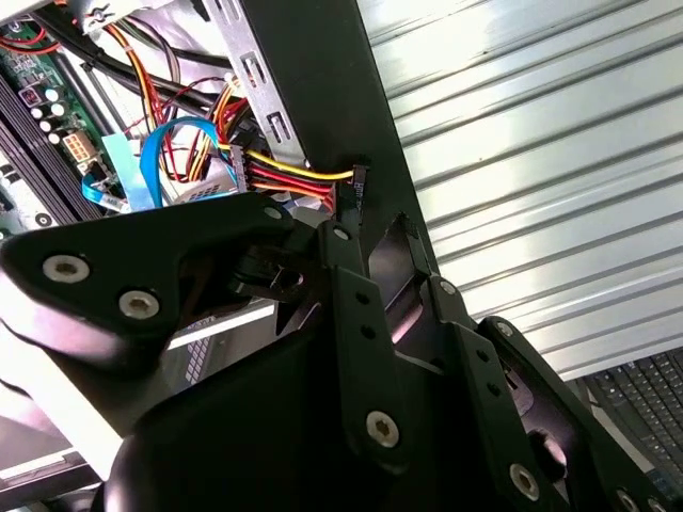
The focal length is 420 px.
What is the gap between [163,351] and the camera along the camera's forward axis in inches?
2.81

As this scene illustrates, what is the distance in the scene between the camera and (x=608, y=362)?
471 mm

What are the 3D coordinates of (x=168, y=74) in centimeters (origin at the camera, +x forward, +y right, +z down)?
(29.7, -12.2, -12.8)

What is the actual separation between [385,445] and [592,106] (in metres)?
0.365

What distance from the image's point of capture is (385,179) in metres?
0.170

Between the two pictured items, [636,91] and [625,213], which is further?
[625,213]

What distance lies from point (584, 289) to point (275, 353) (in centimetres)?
43.1

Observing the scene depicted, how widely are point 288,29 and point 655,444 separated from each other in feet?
2.675

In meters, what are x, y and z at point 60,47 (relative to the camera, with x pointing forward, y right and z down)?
(0.282, -0.189, -0.140)

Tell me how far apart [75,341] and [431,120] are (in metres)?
0.315

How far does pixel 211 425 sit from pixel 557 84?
1.179 ft

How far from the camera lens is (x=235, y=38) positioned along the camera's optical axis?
0.479 feet

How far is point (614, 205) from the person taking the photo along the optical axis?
1.246 feet

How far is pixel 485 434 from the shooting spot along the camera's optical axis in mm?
73

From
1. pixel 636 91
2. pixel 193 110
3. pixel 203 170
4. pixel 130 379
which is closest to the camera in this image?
pixel 130 379

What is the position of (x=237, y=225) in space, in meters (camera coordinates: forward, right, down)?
(0.099, -0.024, -0.007)

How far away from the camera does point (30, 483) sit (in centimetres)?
24.7

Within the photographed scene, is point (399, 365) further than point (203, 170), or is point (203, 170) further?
point (203, 170)

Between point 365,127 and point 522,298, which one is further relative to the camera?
point 522,298

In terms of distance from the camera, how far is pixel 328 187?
0.166 m

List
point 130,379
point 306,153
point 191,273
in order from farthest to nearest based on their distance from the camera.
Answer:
point 306,153, point 191,273, point 130,379

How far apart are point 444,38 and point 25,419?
1.059 ft

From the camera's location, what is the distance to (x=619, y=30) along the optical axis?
0.308 meters
